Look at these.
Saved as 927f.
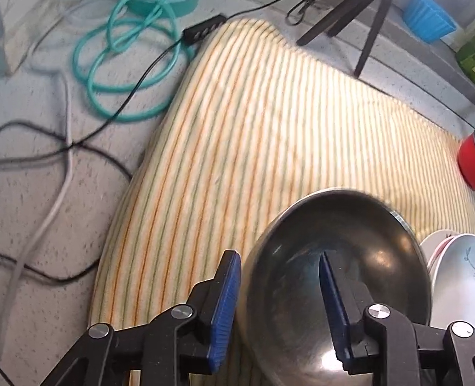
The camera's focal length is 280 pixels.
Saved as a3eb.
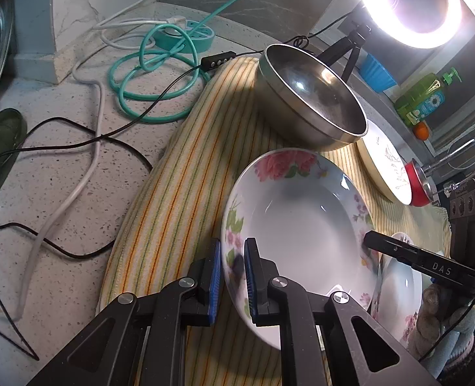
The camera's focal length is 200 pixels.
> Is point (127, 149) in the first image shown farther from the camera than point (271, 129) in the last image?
yes
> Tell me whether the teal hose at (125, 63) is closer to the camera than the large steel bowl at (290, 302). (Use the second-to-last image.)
no
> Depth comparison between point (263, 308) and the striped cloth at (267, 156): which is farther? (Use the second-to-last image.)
striped cloth at (267, 156)
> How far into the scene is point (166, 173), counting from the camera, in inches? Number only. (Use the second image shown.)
5.9
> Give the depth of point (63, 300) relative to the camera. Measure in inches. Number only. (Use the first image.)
7.4
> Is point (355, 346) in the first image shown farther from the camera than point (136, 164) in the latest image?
no
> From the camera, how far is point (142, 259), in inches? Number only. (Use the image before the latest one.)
7.5
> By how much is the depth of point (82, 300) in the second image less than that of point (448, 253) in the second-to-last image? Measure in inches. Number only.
4.7
